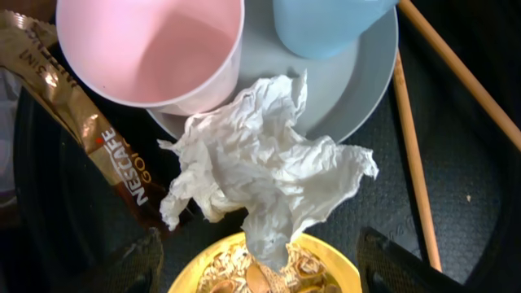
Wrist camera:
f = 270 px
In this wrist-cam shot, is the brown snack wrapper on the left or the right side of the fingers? left
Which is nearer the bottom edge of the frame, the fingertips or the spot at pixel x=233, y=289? the spot at pixel x=233, y=289
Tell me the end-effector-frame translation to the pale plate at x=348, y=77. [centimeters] right 6.4 centimeters, up 3.3 centimeters and forward 12.4 centimeters
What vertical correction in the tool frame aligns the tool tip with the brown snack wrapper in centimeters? up 6.4 centimeters
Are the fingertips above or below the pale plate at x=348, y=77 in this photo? below
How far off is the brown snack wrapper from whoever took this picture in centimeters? roughly 15.1 centimeters
